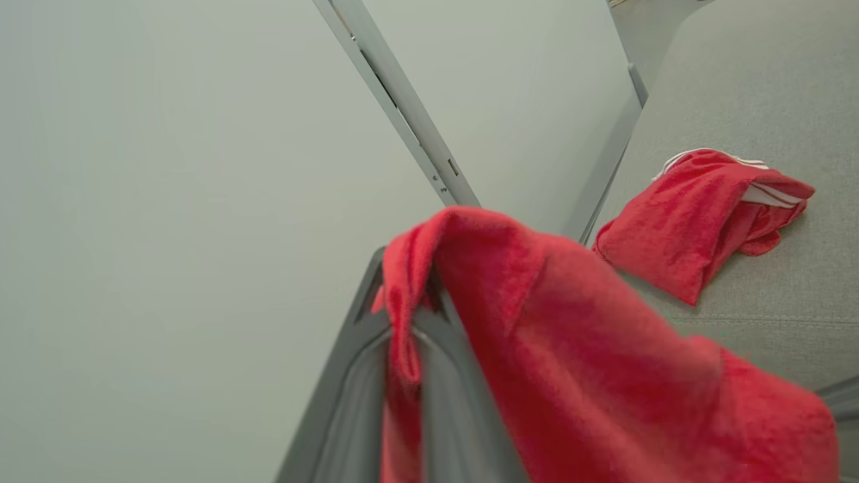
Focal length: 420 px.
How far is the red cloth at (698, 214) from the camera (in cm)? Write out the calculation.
Actual size ~ 10.9 cm
Endpoints: (664, 173), (732, 253)
Apparent size = sqrt((732 - 664)**2 + (253 - 173)**2) = 105 px
Distance = focal length * actual size / apparent size = 420 * 10.9 / 105 = 43.6 cm
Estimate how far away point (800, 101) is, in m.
0.543
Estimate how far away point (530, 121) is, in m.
0.953
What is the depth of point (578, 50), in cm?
112.6
